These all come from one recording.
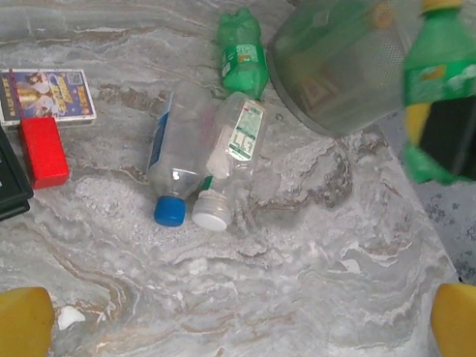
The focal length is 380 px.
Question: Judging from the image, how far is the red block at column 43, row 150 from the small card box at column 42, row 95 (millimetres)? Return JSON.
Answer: {"answer_mm": 66}

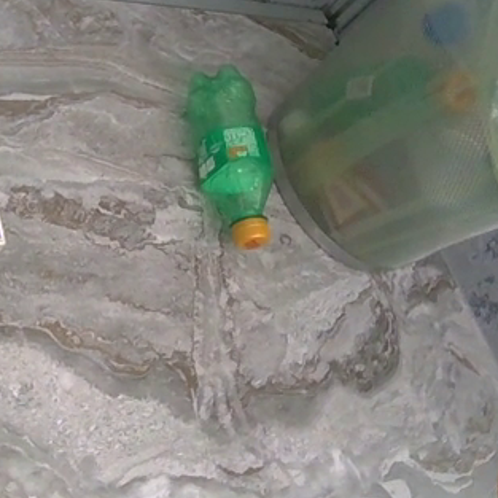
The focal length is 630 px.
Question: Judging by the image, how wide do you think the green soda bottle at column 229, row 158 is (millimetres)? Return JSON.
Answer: {"answer_mm": 62}

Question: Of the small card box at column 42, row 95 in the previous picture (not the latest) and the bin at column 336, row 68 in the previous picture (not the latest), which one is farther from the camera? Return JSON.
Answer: {"answer": "bin"}

